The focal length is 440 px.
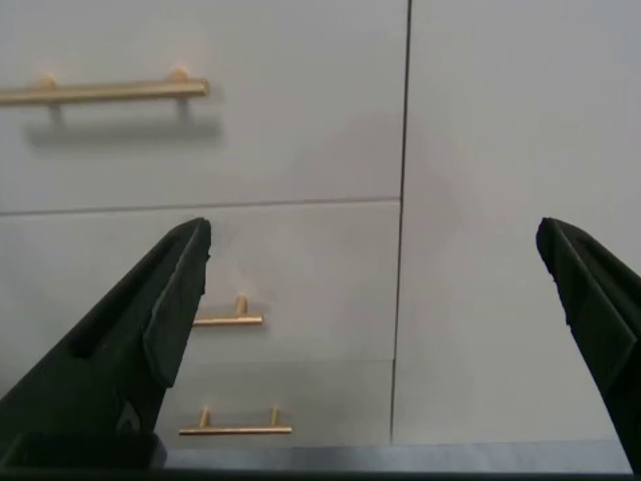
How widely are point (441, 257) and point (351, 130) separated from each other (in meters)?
0.158

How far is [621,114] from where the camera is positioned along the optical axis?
301 mm

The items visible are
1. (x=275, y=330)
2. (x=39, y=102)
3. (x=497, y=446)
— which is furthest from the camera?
(x=497, y=446)

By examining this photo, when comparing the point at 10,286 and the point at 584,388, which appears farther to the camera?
the point at 584,388

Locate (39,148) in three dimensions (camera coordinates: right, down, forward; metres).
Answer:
(-0.215, -0.070, 0.342)

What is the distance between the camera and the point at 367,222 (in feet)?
1.242

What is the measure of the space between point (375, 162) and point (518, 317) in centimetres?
26.0

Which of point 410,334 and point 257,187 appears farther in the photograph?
point 410,334

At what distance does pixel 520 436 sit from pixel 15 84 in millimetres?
762

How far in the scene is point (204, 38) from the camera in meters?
0.285

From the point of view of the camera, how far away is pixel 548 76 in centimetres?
28.4

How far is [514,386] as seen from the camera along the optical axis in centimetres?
56.9

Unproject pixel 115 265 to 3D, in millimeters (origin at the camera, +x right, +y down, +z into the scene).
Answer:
(-194, 23, 421)

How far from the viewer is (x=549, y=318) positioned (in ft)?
1.531

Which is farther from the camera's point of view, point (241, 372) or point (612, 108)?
point (241, 372)

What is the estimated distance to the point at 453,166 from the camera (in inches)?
13.27

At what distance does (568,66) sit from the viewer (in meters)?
0.279

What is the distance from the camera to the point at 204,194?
1.196ft

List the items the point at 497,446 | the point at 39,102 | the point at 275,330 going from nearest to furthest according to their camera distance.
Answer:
the point at 39,102, the point at 275,330, the point at 497,446

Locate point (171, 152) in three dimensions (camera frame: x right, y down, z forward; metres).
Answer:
(-0.114, -0.068, 0.341)

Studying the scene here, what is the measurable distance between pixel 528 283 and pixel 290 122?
287 mm

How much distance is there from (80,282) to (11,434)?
419 millimetres

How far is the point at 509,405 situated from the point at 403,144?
459mm
